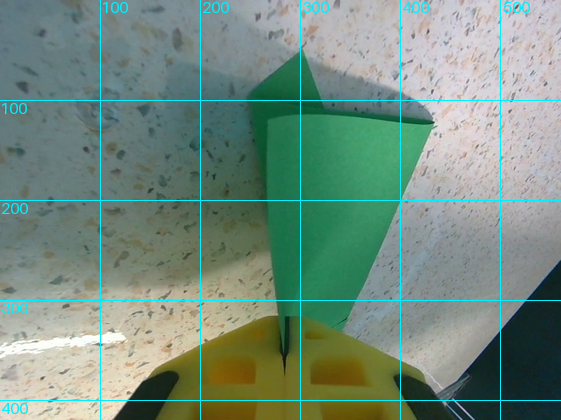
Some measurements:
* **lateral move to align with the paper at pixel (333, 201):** right by 1.6 cm
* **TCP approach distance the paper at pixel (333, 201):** 3.4 cm
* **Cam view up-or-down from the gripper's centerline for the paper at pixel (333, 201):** up
